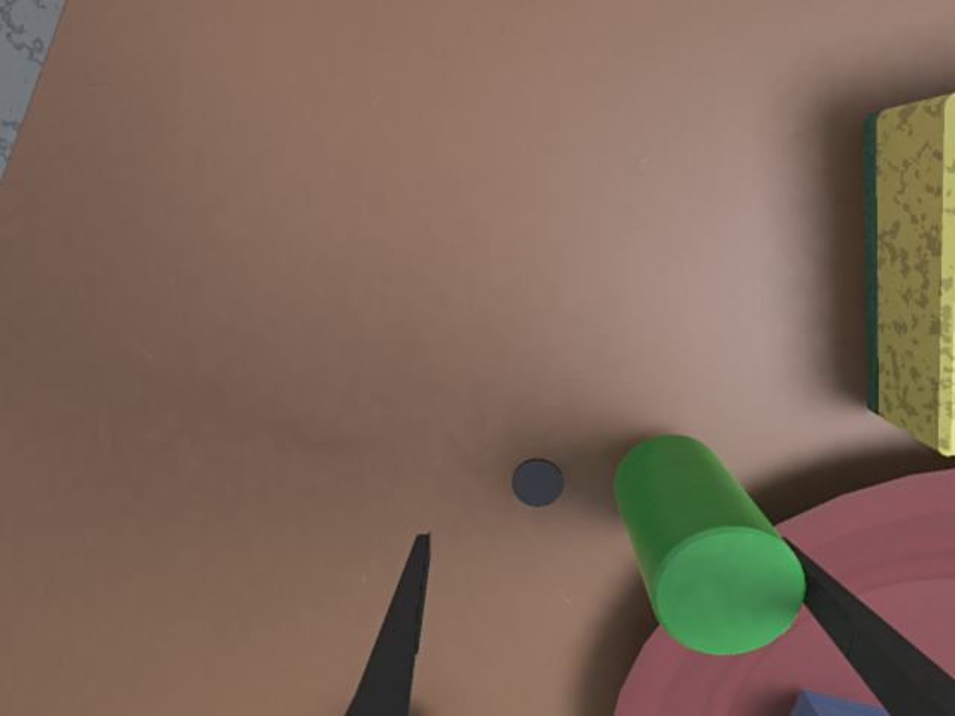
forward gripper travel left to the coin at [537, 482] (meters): 0.04
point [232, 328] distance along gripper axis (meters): 0.04
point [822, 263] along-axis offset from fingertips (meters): 0.03
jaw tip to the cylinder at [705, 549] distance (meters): 0.04
